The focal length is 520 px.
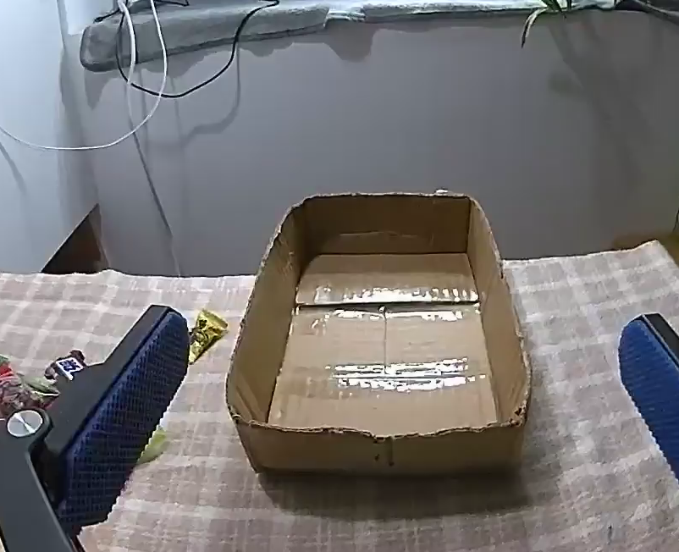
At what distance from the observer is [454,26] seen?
2.234ft

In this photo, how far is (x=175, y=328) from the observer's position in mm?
110

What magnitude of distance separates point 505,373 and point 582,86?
0.597m

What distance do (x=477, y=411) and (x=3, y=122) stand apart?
0.690 metres

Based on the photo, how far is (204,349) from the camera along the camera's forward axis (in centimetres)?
40.6

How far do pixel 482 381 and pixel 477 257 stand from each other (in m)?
0.121

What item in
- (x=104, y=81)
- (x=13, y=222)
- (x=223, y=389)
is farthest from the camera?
(x=104, y=81)

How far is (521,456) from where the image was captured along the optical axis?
30.0 centimetres

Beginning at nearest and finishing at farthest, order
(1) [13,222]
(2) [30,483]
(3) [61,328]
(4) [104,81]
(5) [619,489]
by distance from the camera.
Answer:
1. (2) [30,483]
2. (5) [619,489]
3. (3) [61,328]
4. (1) [13,222]
5. (4) [104,81]

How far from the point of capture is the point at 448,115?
2.494 feet

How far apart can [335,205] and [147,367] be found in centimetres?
38.4

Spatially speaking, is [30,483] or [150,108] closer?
[30,483]

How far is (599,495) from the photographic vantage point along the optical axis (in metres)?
0.263

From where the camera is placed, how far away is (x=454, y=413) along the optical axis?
334mm

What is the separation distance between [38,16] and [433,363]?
2.448ft

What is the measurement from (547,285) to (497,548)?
0.826ft

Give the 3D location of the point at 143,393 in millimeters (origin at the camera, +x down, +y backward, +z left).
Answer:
(24, -96, 38)

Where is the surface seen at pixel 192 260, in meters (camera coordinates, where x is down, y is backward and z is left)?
(-0.022, -0.947, 0.273)

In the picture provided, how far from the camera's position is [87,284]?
47.1 cm

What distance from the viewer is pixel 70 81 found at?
2.486 ft

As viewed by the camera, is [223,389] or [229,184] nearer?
[223,389]

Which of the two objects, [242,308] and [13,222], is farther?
[13,222]

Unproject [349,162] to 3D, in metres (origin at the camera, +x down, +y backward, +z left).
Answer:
(-0.180, -0.814, -0.015)
